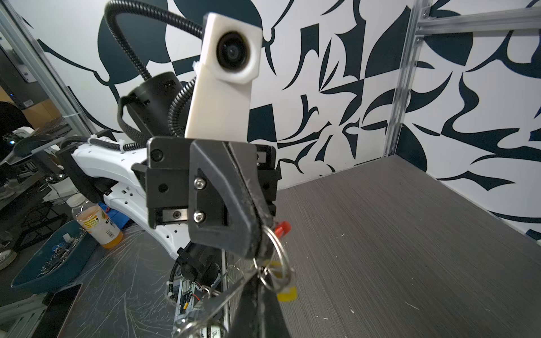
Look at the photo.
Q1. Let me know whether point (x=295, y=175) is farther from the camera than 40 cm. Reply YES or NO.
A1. YES

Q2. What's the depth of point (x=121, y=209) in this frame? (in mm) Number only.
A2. 409

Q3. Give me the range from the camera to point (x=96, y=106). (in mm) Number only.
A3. 534

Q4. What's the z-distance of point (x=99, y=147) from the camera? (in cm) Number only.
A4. 35.4

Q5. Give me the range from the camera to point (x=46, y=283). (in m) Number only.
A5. 0.530

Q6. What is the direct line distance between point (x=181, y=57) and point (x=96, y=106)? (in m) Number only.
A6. 0.275

